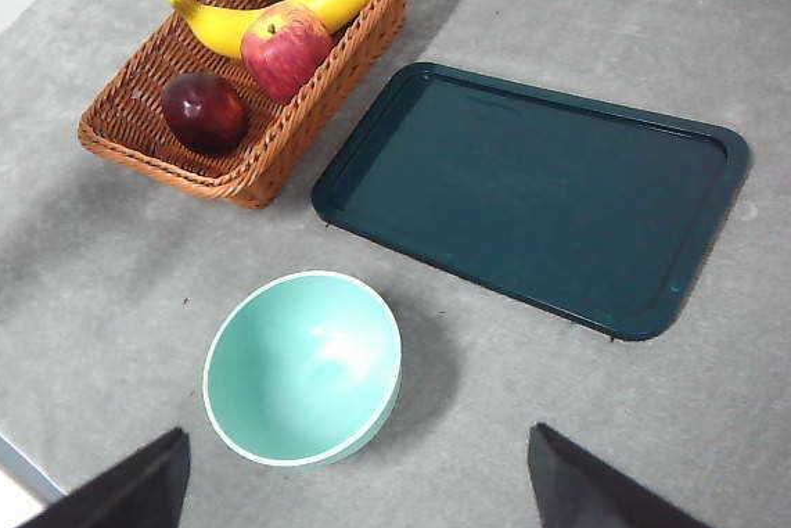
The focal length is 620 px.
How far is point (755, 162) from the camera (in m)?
0.397
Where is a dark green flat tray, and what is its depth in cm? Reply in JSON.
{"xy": [535, 194], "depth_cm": 42.8}
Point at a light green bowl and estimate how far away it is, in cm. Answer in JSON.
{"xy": [304, 367], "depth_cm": 41.6}
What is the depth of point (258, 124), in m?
0.536
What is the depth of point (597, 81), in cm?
46.2
